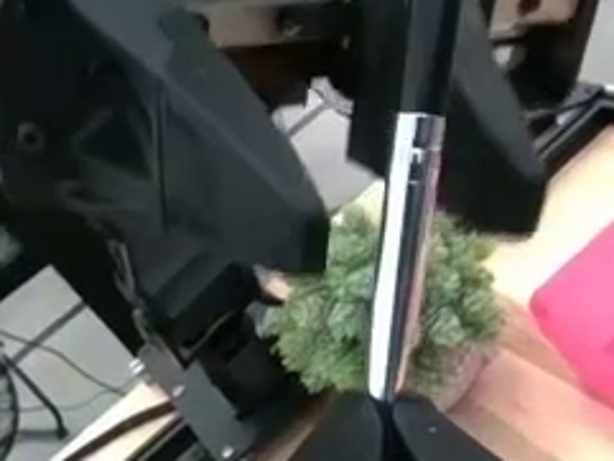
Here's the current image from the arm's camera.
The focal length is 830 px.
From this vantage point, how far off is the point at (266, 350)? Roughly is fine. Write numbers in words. Sixty-one centimetres
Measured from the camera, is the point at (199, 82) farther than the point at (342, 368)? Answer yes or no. No
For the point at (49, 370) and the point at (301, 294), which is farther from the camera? The point at (49, 370)
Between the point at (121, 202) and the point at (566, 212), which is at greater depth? The point at (566, 212)
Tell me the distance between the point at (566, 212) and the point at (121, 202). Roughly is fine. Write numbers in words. Fifty-six centimetres
